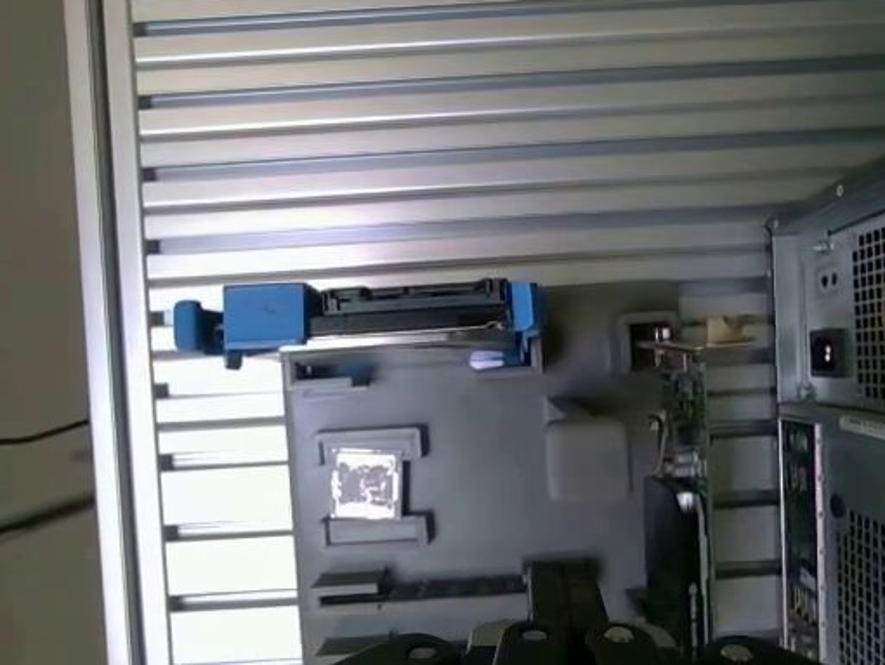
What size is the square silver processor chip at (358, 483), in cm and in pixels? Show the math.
Real size: about 3.7 cm
Endpoints: (330, 483), (401, 483)
Size in the image = 401 - 330 = 71 px
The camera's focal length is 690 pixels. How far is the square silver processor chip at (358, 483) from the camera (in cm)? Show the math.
Depth = focal length * real size / size in the image = 690 * 3.7 / 71 = 36.0 cm
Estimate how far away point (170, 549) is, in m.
0.379
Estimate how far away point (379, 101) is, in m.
0.376
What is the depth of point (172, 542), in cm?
37.9
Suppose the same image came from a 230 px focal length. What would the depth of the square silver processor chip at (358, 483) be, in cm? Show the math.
Depth = focal length * real size / size in the image = 230 * 3.7 / 71 = 12.0 cm
